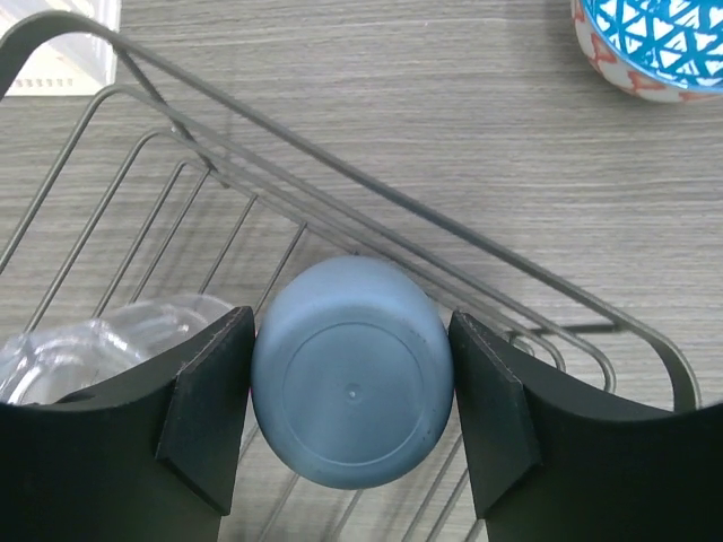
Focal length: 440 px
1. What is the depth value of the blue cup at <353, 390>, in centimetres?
11.6 cm
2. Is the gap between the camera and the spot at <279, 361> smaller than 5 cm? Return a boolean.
False
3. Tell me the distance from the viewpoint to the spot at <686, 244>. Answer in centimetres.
23.4 cm
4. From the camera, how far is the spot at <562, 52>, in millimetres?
247 mm
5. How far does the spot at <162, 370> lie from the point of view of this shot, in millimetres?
90 mm
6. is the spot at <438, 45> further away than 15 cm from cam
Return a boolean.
True
